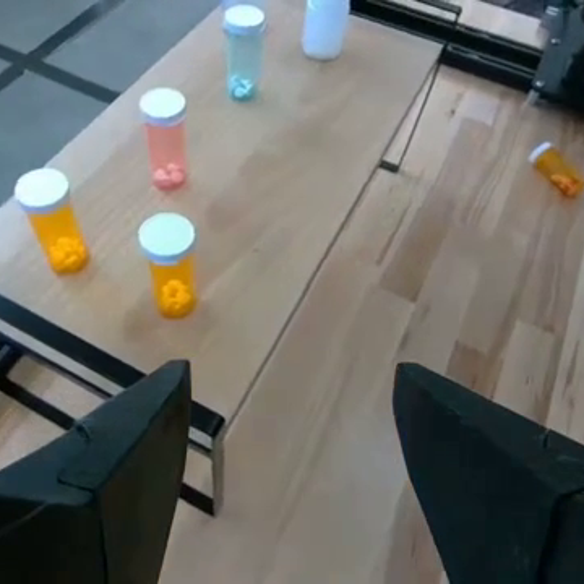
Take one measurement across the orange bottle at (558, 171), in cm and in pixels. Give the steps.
Physical span ≈ 6.7 cm
Endpoints: (534, 148), (579, 192)
Apparent span = sqrt((579 - 534)^2 + (192 - 148)^2) = 63 px
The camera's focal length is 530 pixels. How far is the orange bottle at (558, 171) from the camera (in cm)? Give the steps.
Depth = focal length * physical span / apparent span = 530 * 6.7 / 63 = 56.4 cm
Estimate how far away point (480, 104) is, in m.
0.647
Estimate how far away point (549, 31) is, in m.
0.711
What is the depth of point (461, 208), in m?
0.551
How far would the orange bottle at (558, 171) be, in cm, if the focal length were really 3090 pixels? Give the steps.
Depth = focal length * physical span / apparent span = 3090 * 6.7 / 63 = 328.6 cm
